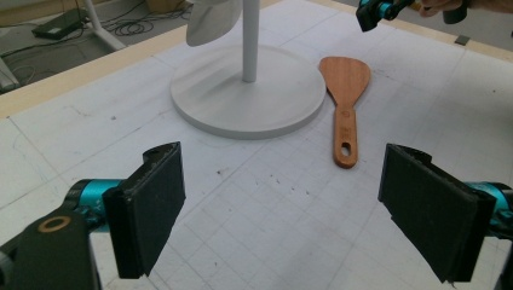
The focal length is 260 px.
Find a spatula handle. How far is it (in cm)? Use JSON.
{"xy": [344, 145], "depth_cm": 29.0}
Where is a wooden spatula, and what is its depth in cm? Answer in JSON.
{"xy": [346, 73], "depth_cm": 38.5}
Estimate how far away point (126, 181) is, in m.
0.072
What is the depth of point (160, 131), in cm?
30.1
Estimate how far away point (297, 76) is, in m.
0.369
